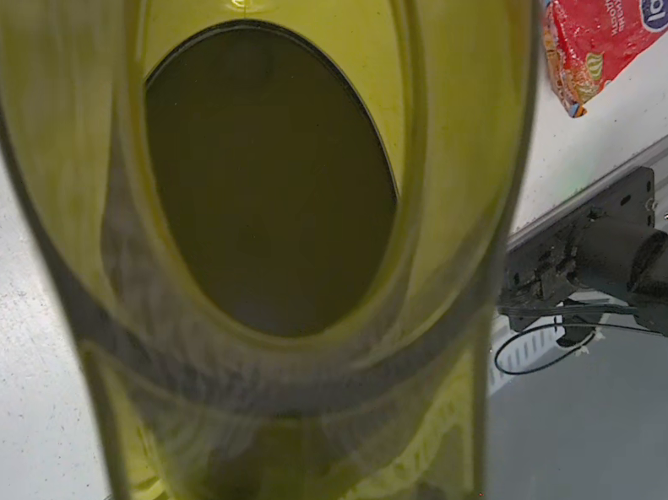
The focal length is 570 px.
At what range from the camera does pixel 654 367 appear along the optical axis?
0.683 m

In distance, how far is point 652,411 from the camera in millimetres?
716

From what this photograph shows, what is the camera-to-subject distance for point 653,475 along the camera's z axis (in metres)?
0.767

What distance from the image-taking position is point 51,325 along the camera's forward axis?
0.991ft

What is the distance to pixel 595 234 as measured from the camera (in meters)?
0.505

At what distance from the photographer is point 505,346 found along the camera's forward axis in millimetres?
526

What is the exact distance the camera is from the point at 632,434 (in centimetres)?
70.2

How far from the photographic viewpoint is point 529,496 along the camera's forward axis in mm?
617
